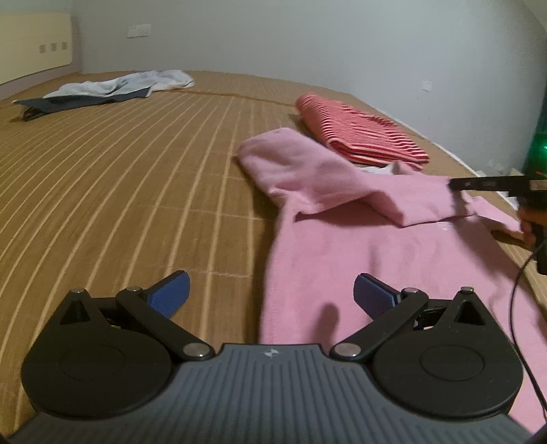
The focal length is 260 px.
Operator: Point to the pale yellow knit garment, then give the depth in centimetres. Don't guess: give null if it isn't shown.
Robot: null
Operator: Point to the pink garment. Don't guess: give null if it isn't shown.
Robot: (x=359, y=239)
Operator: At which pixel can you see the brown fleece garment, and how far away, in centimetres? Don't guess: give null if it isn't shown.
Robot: null
